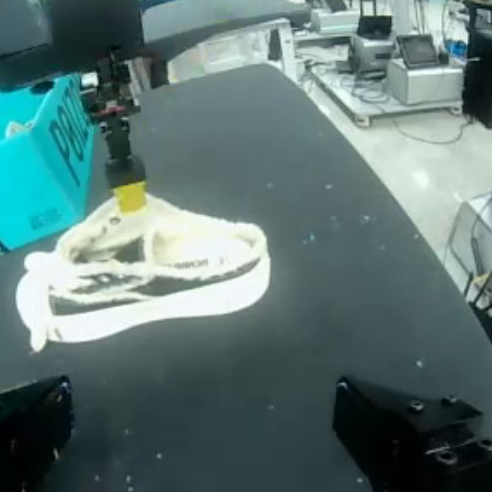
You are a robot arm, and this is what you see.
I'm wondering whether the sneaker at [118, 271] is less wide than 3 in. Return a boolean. False
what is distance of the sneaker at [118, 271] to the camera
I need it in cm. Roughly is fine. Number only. 29
